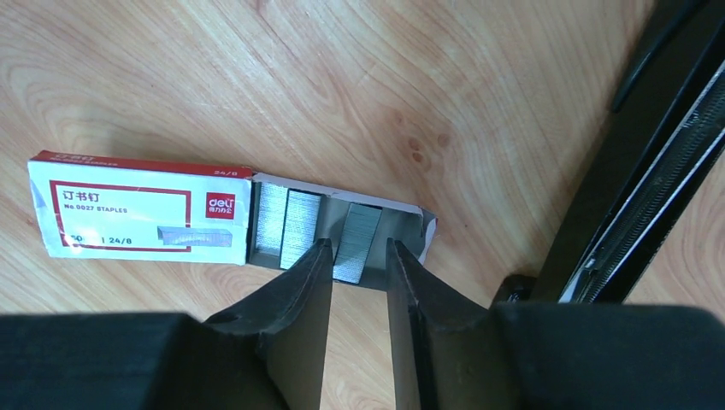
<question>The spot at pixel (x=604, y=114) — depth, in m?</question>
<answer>0.127</answer>
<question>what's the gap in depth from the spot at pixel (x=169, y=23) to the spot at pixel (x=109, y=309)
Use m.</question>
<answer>0.058</answer>
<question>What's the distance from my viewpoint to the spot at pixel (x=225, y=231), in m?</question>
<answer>0.138</answer>
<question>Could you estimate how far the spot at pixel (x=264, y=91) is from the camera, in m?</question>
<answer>0.131</answer>
